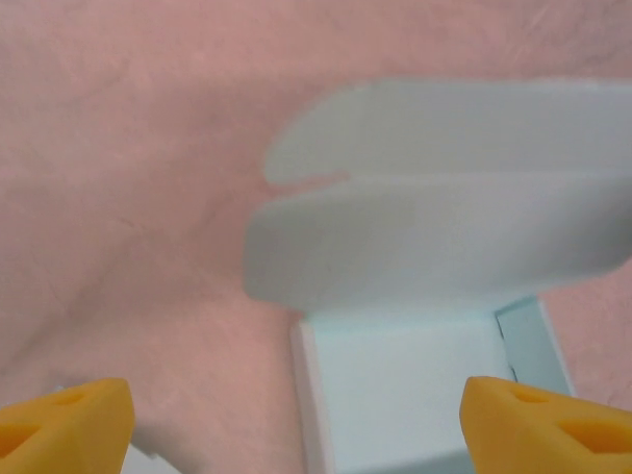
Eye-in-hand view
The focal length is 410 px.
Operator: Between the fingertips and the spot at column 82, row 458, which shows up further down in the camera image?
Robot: In the camera image, the spot at column 82, row 458 appears further down.
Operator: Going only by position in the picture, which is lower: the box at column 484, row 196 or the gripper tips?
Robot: In the picture, the gripper tips appear lower than the box at column 484, row 196.
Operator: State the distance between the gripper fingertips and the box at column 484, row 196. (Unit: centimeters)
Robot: 11.8 centimeters away.
